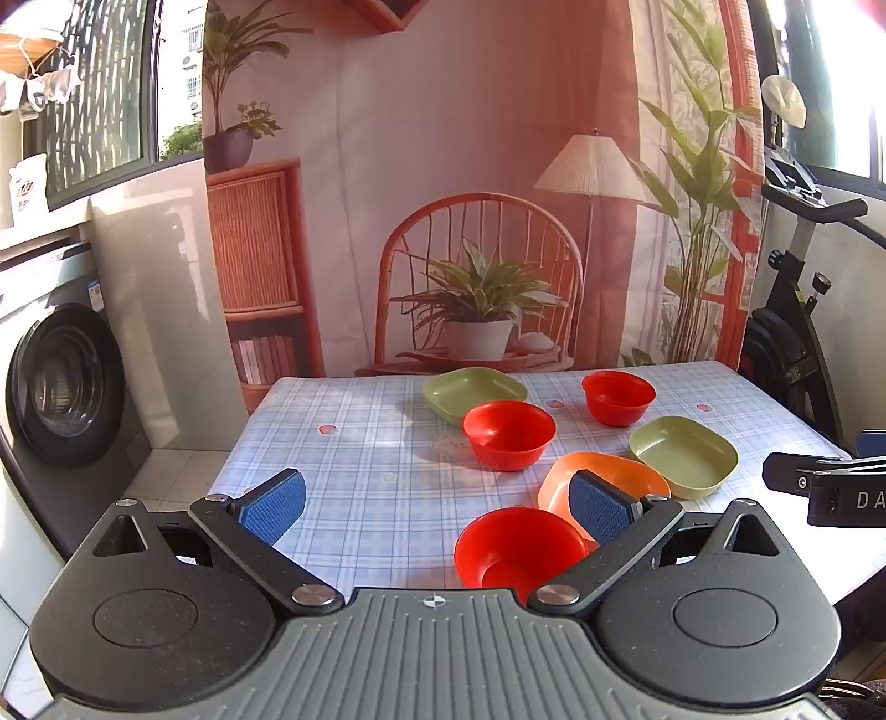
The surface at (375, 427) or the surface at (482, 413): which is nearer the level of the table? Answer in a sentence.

The one that's lower is the surface at (375, 427).

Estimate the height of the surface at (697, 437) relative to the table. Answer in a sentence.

Measured up from the table, the surface at (697, 437) is at 2.0 cm.

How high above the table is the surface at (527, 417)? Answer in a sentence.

Relative to the table, the height of the surface at (527, 417) is 4.0 cm.

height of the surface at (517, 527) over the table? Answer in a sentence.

The surface at (517, 527) is 3.9 cm above the table.

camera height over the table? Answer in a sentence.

The camera is 33.4 cm above the table.

